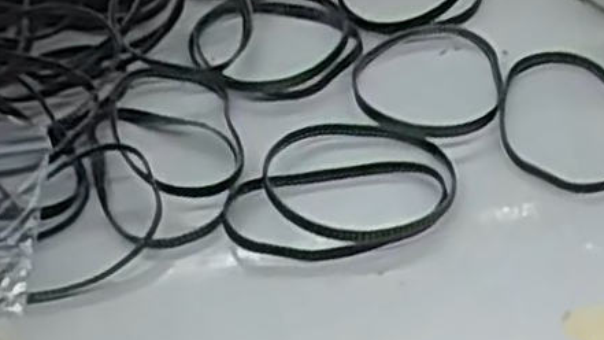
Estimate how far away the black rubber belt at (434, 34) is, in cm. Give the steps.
Edge pixels: (351, 82), (504, 82)
Actual size ≈ 5.7 cm
Apparent size = 504 - 351 = 153 px
Focal length ≈ 960 px
Distance = focal length * actual size / apparent size = 960 * 5.7 / 153 = 35.8 cm
